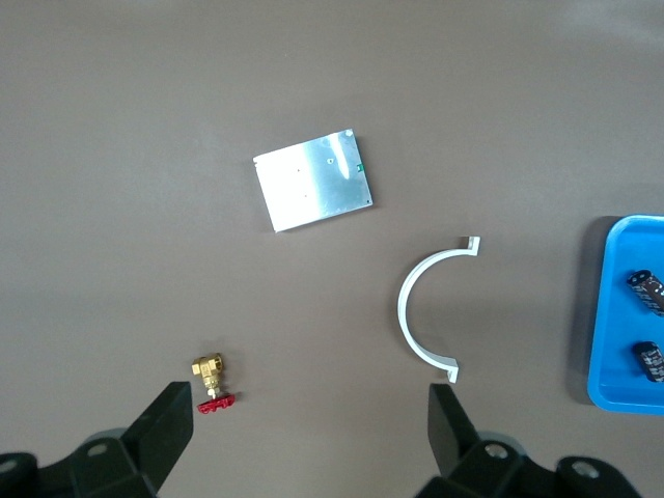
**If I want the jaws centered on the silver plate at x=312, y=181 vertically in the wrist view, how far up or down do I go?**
Looks like 4.8 inches up.

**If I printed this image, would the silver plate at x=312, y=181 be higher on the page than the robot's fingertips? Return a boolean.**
True.

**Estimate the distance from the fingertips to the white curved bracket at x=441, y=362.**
Roughly 16.4 inches.

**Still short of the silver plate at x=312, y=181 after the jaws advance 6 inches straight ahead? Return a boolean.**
True

